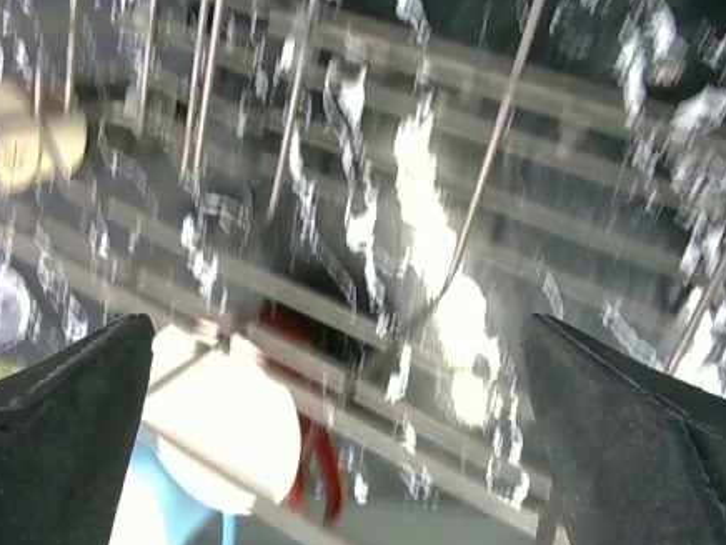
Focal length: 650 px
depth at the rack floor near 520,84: 32cm.
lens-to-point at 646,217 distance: 31cm.
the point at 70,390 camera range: 11cm.
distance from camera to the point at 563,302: 35cm.
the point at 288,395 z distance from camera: 35cm.
